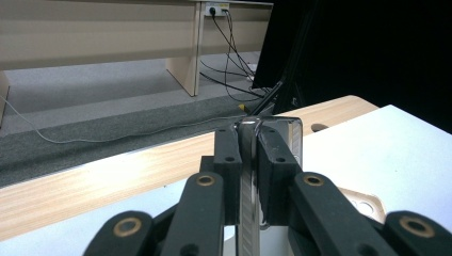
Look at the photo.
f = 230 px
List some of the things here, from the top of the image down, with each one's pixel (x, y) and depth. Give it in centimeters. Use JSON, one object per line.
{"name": "black monitor", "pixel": [382, 52], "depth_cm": 106.7}
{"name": "white board", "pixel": [389, 154], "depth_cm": 41.9}
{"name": "beige plastic tray", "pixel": [368, 205], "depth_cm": 31.9}

